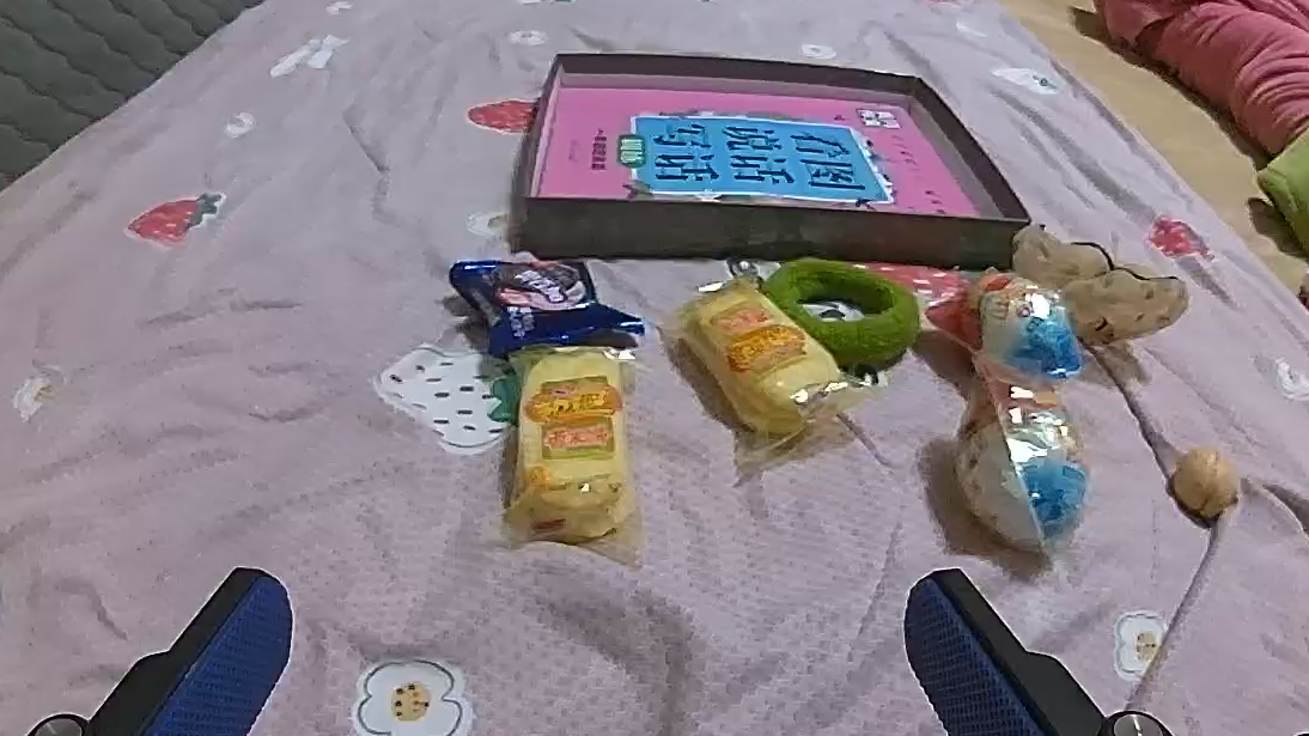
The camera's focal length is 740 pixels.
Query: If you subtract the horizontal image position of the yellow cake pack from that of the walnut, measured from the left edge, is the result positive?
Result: yes
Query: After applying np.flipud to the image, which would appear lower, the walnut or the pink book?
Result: the pink book
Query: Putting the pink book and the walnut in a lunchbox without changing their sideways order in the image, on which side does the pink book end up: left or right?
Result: left
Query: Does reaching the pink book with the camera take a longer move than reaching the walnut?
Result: yes
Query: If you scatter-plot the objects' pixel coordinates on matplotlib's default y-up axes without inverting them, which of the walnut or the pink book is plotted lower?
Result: the pink book
